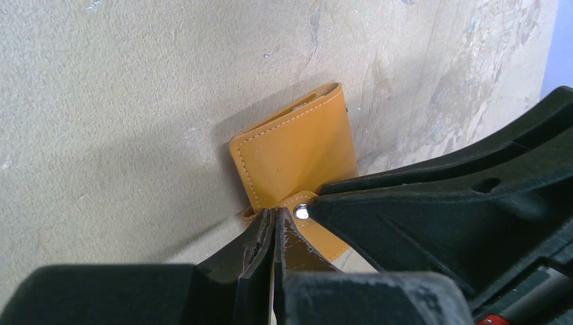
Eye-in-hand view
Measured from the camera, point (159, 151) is 0.12 metres away.
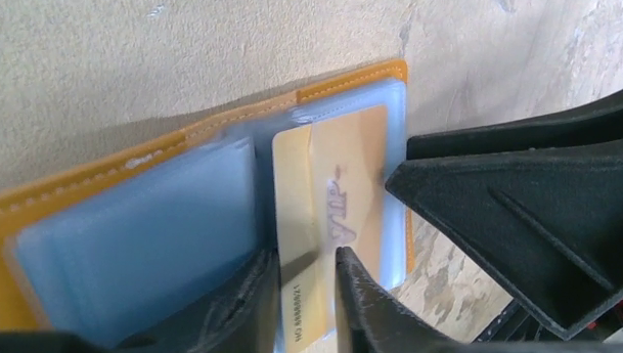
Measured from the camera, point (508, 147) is 0.17 metres away.
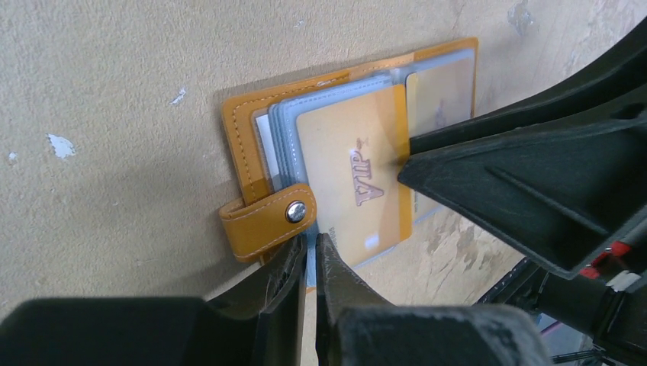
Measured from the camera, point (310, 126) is 0.13 metres away.
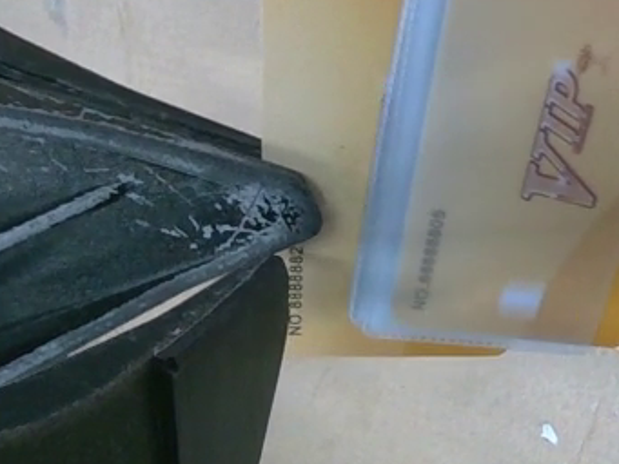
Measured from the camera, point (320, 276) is 0.16 metres away.
